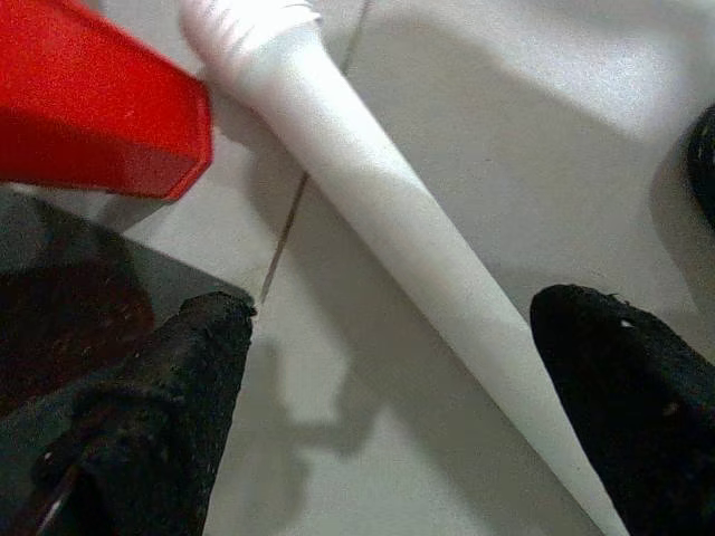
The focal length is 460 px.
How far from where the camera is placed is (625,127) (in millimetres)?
246

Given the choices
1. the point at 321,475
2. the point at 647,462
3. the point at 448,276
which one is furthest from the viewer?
the point at 321,475

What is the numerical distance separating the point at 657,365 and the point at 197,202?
0.249 meters

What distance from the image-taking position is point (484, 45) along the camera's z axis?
0.250 meters

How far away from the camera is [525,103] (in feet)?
0.824

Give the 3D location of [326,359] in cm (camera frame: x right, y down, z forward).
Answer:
(-2.1, 5.1, 26.4)

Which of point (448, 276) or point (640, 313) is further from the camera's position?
point (448, 276)

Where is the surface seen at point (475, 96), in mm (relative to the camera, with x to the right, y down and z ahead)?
(63, -98, 253)

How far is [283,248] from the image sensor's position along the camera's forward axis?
256mm

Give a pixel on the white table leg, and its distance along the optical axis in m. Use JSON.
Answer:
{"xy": [380, 211], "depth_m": 0.213}

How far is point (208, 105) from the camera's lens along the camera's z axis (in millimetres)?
248

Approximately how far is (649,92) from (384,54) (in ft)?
0.475

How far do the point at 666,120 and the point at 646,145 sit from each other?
0.053ft

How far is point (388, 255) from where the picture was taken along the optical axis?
0.730ft

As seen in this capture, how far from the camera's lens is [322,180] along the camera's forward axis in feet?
0.726

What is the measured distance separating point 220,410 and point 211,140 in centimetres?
20.9

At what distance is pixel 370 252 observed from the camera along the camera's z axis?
23.8 cm

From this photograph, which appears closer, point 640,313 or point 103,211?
point 640,313
